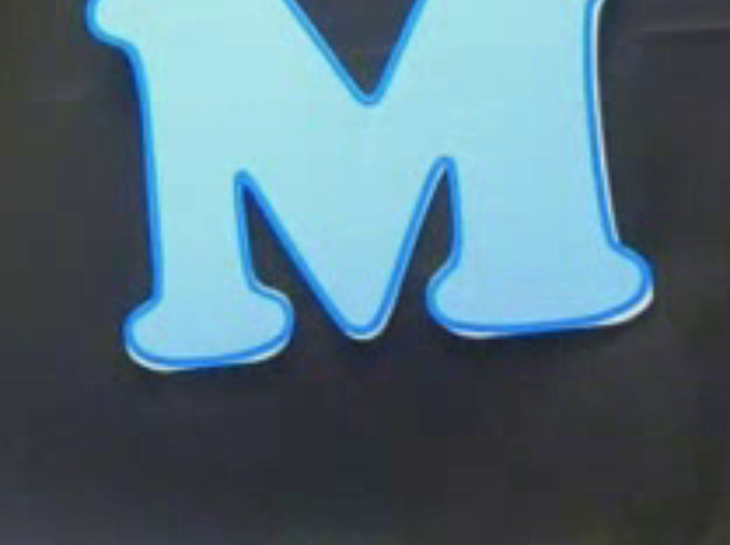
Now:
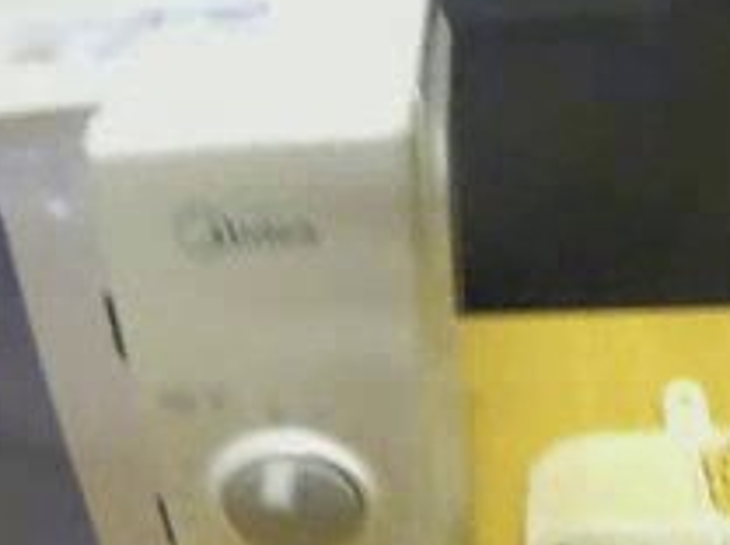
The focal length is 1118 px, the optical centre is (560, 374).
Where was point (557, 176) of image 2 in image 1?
out of view
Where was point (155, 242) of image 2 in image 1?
out of view
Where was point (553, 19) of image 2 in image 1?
out of view
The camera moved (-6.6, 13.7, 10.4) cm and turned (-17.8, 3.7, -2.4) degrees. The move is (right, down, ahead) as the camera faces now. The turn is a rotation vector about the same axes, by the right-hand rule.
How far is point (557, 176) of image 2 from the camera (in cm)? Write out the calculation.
Same point in image 1: out of view, so can't triangulate
Depth by eye ~ 68.1 cm
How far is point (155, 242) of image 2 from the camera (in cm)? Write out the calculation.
Same point in image 1: out of view, so can't triangulate
Depth by eye ~ 25.0 cm
